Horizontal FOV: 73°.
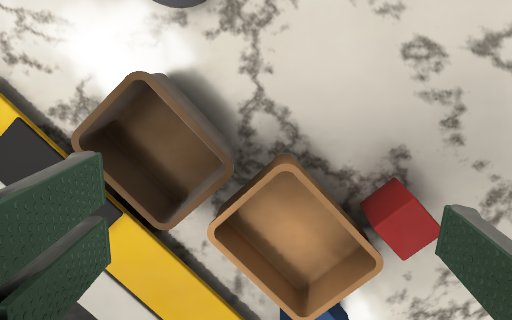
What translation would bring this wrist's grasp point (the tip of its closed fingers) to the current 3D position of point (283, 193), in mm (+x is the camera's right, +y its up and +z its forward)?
(18, -1, 146)

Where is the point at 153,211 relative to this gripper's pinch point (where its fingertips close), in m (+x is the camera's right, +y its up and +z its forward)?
(-0.091, -0.013, 0.113)

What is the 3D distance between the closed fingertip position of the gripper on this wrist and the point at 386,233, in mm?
141

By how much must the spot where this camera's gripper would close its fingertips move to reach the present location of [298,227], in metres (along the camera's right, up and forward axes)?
(0.033, -0.034, 0.154)

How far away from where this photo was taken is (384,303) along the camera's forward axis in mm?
349

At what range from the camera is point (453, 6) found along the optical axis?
0.889ft

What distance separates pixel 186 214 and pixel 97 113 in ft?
0.334

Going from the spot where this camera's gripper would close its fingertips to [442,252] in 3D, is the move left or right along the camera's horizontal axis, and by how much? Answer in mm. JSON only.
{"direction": "right", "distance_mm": 82}

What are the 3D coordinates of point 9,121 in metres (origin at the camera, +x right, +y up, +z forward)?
(-0.211, 0.033, 0.298)

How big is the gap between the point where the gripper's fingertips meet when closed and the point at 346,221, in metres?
0.125

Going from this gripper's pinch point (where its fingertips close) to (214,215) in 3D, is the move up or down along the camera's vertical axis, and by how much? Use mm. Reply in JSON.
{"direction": "down", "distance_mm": 23}

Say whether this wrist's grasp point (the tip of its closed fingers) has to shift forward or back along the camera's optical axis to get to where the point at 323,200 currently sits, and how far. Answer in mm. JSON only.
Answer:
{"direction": "forward", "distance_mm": 101}

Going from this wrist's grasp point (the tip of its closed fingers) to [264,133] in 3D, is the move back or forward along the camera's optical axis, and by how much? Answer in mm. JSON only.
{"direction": "forward", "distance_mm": 134}

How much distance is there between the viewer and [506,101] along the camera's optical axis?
28.9cm

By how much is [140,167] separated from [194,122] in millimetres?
90

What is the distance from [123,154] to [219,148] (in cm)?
10.2

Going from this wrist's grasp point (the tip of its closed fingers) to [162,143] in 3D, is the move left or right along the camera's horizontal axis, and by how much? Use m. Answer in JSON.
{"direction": "left", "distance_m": 0.091}

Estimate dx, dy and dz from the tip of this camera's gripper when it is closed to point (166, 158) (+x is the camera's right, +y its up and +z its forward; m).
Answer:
(-0.088, 0.031, 0.142)

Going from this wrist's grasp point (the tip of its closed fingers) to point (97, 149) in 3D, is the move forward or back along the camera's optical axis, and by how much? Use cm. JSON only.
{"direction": "forward", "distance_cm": 11.0}

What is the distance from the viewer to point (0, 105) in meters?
0.295
